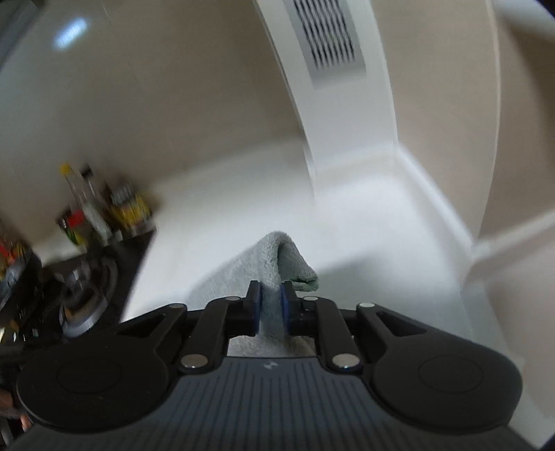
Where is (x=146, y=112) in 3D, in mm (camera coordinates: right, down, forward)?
(-265, -244, 472)

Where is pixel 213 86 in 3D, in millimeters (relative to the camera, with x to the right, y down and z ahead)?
(-110, -272, 446)

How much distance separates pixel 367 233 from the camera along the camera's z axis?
33.2cm

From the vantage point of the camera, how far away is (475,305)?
200 millimetres

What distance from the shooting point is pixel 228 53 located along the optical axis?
40.2 centimetres

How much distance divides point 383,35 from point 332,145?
0.189 metres

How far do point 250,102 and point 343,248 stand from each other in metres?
0.335

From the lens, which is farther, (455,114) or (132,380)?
(455,114)

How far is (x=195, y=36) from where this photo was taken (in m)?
0.374

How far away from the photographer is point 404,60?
0.227 meters

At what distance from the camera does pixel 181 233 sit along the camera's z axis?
1.608ft

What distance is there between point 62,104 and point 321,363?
2.360 feet

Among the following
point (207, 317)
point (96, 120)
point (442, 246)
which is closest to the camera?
point (207, 317)

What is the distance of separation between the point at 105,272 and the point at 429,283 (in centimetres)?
56.4

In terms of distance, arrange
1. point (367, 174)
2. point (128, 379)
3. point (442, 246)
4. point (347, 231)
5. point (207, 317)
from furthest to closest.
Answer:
point (367, 174), point (347, 231), point (442, 246), point (207, 317), point (128, 379)

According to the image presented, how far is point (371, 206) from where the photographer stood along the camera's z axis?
365 millimetres

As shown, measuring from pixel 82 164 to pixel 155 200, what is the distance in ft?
0.791

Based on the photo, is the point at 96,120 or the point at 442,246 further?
the point at 96,120

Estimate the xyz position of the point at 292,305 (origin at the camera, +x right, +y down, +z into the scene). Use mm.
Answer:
(9, 31, 97)

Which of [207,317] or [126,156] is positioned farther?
[126,156]

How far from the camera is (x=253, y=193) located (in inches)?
19.79

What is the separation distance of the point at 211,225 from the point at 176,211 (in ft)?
0.476

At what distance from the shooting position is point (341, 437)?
33 millimetres
